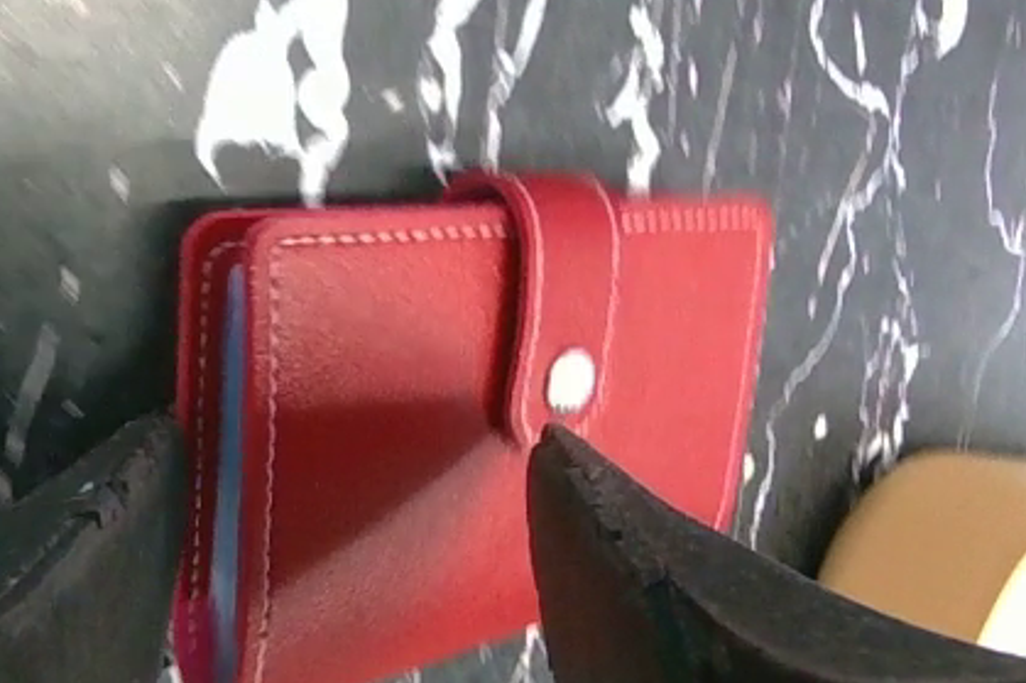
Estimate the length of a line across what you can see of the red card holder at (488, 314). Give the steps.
Physical span ≈ 7.4 cm
Edge pixels: (466, 650), (476, 175)
Apparent span = √((476 - 466)² + (650 - 175)²) = 475 px
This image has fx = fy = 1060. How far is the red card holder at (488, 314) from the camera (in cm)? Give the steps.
Depth = focal length × physical span / apparent span = 1060 × 7.4 / 475 = 16.5 cm
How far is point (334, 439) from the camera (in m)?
0.14
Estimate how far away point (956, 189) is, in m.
0.26
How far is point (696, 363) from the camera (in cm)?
18.4
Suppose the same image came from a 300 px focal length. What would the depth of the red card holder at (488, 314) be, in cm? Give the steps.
Depth = focal length × physical span / apparent span = 300 × 7.4 / 475 = 4.7 cm
